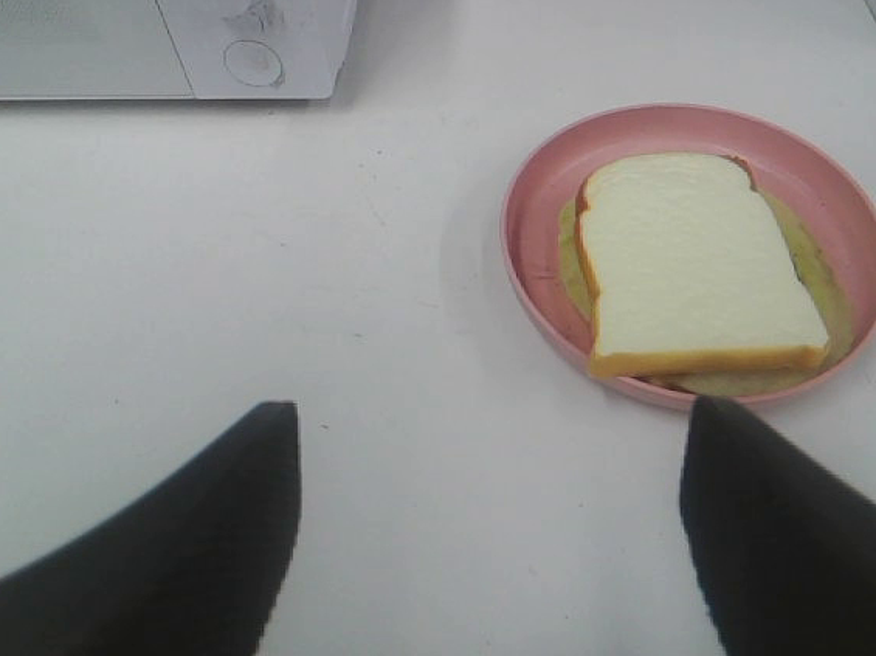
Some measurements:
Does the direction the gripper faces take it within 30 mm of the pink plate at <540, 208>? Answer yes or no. No
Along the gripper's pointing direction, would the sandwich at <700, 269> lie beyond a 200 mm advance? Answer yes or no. Yes
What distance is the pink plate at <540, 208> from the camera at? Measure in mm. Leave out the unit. 456
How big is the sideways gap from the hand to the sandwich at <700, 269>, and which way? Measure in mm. right: 106
